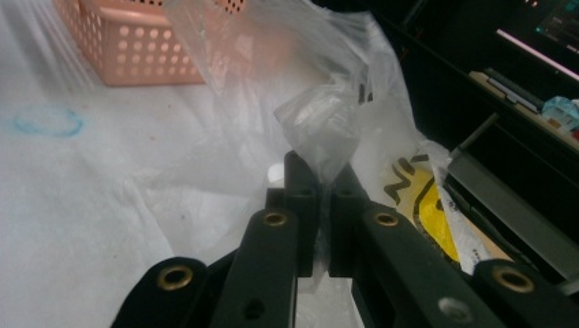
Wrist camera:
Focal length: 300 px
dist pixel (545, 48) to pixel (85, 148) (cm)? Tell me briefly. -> 164.8 cm or so.
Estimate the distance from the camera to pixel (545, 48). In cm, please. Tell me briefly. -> Somewhere near 123.0 cm.
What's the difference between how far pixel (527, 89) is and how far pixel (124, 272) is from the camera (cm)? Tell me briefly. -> Something like 121.3 cm.
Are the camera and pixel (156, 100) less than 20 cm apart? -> no
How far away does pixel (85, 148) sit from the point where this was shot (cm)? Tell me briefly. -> Looks like 26.2 cm.
